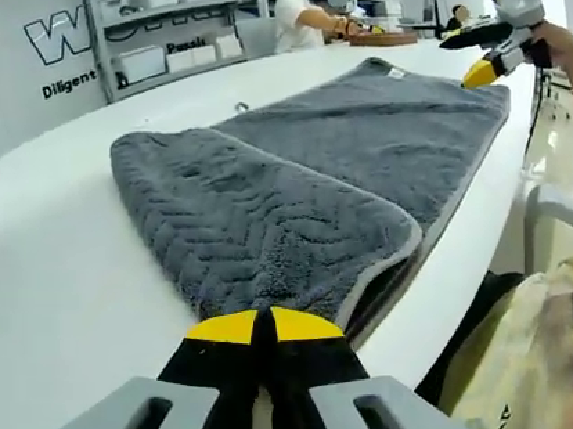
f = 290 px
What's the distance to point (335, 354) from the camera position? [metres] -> 0.080 m
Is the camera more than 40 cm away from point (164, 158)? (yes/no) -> No
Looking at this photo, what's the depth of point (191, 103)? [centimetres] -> 56.9 cm
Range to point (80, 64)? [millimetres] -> 1846 mm
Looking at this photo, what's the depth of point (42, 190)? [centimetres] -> 30.9 cm
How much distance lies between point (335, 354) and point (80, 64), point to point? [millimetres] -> 2846 mm
